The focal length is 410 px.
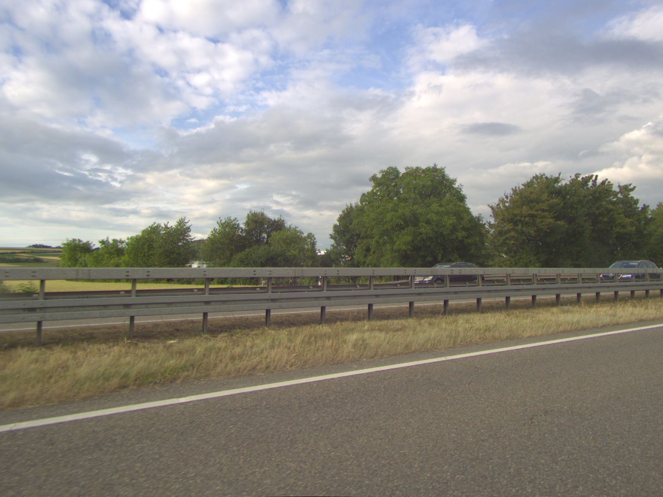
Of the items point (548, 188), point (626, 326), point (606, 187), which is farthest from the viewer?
point (606, 187)

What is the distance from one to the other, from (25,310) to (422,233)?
30.6m

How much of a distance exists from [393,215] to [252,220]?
41618 mm

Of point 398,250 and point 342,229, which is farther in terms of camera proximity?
point 342,229

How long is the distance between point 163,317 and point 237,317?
1.65 m

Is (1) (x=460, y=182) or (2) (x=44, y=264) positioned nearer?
(2) (x=44, y=264)

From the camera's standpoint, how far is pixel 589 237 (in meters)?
40.4

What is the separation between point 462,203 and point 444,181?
329 cm

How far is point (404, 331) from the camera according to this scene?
23.9ft

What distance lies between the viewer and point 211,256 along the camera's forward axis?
6570 centimetres

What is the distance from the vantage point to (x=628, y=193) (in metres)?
43.5

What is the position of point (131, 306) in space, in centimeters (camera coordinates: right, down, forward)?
(-338, 94, 675)

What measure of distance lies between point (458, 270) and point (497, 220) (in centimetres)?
2514

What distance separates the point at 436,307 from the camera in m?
11.6

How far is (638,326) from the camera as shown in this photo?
9.03m

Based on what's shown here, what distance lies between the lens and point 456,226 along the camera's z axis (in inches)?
1333

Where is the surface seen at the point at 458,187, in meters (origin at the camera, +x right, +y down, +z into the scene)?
(11.95, -5.52, 39.30)

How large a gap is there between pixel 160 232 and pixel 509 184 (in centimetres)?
5096

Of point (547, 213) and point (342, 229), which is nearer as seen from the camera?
point (547, 213)

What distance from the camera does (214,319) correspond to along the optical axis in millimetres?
8605

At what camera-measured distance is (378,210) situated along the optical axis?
36.2 metres

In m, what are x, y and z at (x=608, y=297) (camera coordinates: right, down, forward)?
(10.47, 1.80, 15.94)

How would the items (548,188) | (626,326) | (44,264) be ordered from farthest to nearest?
(548,188)
(626,326)
(44,264)
